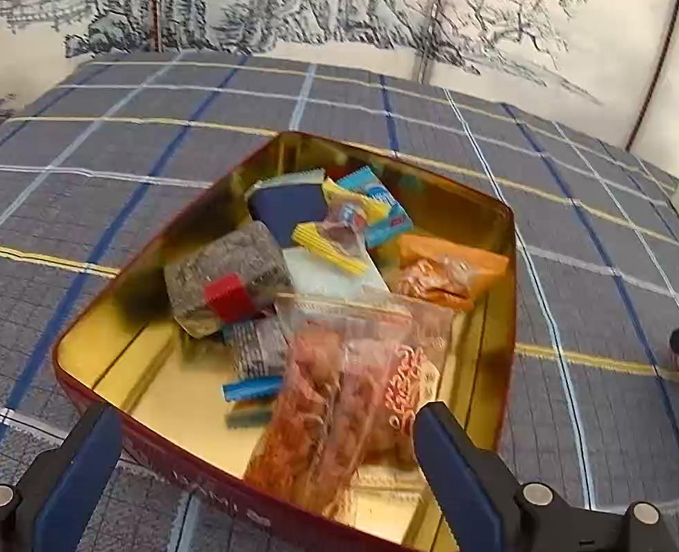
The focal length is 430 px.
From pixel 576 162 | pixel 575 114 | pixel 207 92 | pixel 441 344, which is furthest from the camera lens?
pixel 575 114

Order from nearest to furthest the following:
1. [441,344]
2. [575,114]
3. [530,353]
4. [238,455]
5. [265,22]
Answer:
[238,455]
[441,344]
[530,353]
[265,22]
[575,114]

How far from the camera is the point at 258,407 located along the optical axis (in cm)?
19.4

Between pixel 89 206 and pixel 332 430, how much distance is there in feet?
0.81

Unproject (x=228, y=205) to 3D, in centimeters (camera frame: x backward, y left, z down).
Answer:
(-25.3, 6.7, -4.3)

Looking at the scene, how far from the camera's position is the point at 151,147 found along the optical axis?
351 mm

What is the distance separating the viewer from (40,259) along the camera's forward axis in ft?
0.76

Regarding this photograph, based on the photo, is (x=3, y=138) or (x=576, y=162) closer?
(x=3, y=138)

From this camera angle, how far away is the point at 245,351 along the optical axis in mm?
188

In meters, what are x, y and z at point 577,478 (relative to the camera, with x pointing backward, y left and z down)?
(-0.192, -0.138, 0.108)

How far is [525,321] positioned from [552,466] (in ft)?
0.34

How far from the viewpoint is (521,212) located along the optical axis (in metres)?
0.38

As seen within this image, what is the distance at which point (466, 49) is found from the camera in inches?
27.21

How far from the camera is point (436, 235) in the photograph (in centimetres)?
31.5

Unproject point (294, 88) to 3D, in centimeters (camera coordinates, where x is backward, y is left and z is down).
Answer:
(-50.7, 5.0, -24.0)

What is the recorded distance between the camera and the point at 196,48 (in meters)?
0.68

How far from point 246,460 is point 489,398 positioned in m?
0.12

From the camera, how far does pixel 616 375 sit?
25.2cm

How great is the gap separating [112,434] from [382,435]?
11.9 centimetres

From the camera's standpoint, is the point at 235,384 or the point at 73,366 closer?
the point at 73,366

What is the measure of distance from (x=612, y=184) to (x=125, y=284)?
600 millimetres

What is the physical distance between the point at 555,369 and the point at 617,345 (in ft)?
0.26

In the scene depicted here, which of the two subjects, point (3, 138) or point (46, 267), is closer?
point (46, 267)
